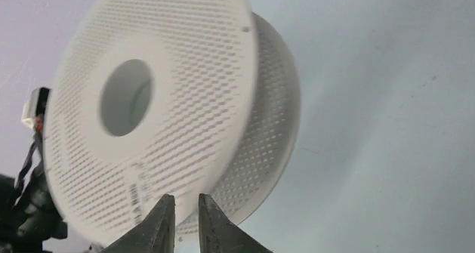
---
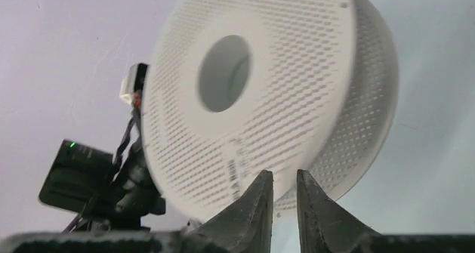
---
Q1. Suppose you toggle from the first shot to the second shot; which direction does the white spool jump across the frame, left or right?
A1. right

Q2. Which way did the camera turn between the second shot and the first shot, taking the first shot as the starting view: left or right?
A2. left

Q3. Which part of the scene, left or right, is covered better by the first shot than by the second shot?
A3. right

